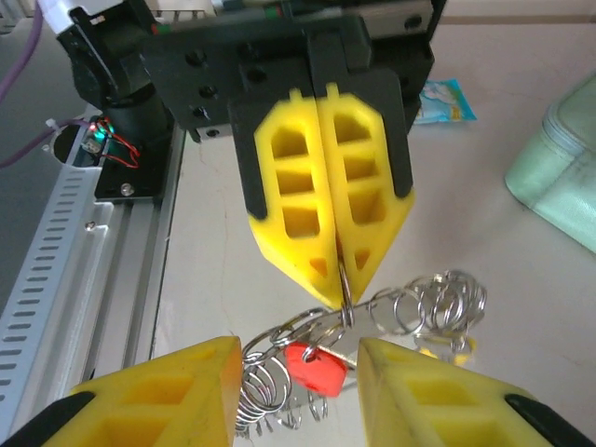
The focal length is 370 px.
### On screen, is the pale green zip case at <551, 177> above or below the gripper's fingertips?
above

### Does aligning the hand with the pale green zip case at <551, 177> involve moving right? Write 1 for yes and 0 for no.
1

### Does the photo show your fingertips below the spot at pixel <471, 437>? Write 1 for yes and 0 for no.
0

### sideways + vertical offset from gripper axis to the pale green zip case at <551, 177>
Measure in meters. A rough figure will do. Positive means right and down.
(0.24, 0.04)

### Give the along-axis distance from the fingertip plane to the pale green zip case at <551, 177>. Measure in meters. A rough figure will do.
0.26

